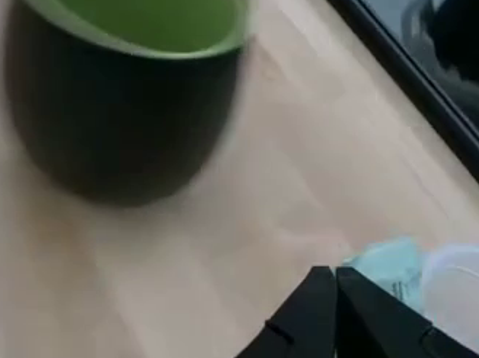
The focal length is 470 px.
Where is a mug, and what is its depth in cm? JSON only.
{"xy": [163, 85], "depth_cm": 16.3}
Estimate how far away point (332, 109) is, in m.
0.356
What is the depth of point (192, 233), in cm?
24.7
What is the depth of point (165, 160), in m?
0.196
